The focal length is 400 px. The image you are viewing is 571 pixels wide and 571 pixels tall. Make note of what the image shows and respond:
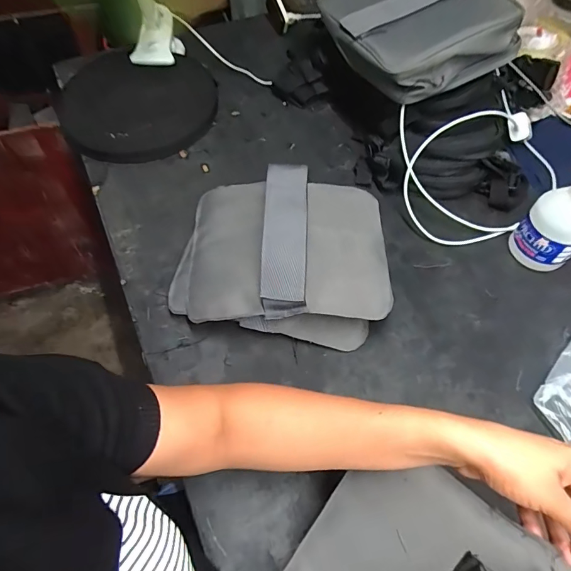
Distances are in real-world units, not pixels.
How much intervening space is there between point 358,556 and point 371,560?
0.012m

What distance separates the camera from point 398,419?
31.2 cm

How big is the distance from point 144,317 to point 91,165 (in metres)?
0.325

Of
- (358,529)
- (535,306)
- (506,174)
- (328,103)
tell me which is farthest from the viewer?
(328,103)

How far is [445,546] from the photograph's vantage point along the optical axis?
333mm

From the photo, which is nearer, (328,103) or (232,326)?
(232,326)

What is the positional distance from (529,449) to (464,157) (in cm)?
45.8

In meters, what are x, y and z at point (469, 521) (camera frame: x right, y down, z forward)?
(0.151, 0.194, 0.329)

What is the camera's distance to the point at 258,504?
418mm

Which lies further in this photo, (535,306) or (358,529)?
(535,306)

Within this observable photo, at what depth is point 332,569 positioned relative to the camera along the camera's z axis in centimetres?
36.8

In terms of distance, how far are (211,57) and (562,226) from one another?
0.726 meters

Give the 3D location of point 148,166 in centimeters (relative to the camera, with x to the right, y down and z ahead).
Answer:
(-23.6, -20.4, 68.7)

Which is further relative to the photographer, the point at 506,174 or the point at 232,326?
the point at 506,174

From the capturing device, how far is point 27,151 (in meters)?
1.019

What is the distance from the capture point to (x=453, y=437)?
29.3 cm

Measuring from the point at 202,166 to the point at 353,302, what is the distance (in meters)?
0.376

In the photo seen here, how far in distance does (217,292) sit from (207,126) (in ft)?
1.187

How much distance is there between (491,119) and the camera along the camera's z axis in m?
0.625

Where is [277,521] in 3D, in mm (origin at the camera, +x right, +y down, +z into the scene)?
(-8, 242, 410)

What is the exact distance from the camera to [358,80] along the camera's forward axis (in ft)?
2.327

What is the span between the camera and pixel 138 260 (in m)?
0.583

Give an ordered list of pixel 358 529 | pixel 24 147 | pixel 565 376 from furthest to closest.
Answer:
pixel 24 147, pixel 565 376, pixel 358 529
